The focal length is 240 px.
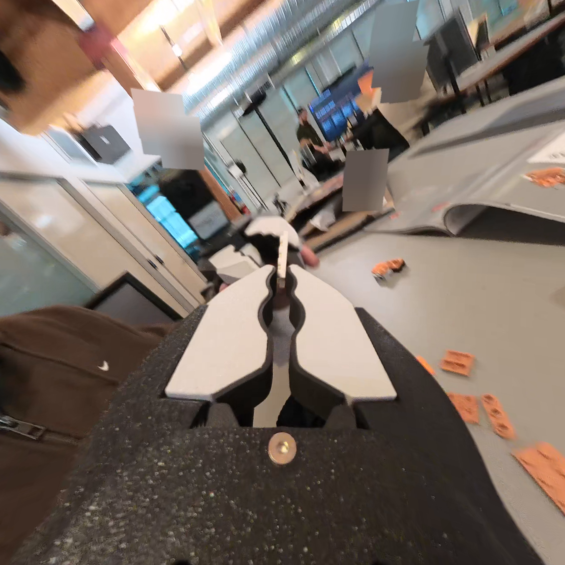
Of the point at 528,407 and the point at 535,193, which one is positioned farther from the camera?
the point at 535,193

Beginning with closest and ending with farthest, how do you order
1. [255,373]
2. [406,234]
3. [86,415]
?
[255,373] < [86,415] < [406,234]

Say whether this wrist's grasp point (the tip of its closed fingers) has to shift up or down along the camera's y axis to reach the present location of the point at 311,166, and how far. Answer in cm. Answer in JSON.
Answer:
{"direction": "up", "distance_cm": 197.8}

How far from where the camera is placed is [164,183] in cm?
23.1

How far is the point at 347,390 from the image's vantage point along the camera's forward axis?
6.6 centimetres

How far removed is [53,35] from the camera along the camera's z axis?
2.270 m

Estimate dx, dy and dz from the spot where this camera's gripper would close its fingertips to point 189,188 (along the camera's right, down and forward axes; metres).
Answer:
(-0.096, -0.090, 0.101)

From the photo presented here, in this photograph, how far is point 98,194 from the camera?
3116 millimetres

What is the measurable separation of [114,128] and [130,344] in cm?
470.4

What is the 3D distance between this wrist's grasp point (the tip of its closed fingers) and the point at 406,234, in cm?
28.0

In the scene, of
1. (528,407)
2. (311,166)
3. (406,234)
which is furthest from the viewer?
(311,166)

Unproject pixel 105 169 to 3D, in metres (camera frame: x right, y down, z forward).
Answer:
(-2.680, -1.701, 3.583)

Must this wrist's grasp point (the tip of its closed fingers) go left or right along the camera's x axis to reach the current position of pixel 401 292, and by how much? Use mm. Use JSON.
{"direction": "right", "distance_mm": 130}

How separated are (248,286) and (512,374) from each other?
16.7cm

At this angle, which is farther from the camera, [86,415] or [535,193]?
[86,415]

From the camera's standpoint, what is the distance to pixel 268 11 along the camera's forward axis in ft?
11.850

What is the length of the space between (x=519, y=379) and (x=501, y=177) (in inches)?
8.03

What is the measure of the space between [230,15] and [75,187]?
3866 mm

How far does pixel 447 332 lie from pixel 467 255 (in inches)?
4.01

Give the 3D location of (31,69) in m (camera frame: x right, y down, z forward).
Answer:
(-2.481, -2.097, 2.339)

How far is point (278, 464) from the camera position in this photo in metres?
0.048

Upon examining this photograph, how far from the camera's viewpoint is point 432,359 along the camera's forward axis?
17.9 cm

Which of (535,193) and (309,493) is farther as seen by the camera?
(535,193)

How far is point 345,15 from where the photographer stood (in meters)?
4.964

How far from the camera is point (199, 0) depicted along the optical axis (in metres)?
2.991

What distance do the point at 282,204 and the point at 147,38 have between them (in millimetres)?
3364

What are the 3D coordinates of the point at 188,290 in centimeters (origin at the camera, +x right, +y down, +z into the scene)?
(-142.5, 11.4, 359.3)
